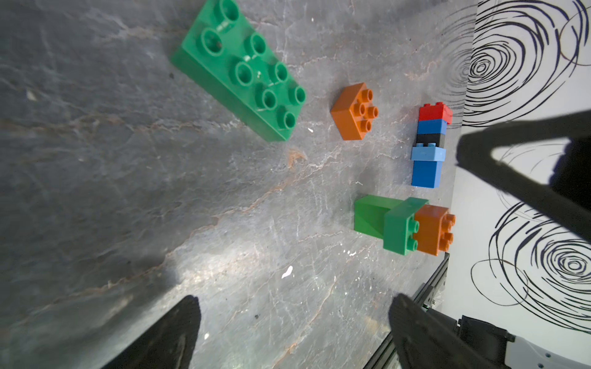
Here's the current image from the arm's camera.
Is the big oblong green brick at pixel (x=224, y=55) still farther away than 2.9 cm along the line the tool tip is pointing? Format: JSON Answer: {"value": true}
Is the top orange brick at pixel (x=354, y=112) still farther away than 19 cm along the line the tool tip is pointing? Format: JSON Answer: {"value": false}
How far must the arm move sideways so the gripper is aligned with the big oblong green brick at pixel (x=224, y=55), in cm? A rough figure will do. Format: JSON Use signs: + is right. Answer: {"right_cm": -3}
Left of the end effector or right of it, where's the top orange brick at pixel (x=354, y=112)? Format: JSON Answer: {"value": "right"}
